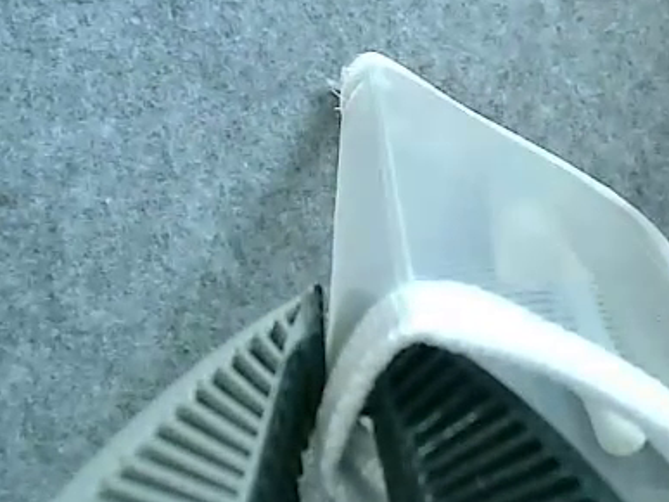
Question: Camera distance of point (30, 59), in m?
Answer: 0.255

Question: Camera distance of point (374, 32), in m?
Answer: 0.270

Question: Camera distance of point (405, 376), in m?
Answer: 0.108

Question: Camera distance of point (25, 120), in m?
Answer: 0.254

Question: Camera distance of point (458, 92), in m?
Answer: 0.272

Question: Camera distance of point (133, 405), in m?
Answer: 0.248

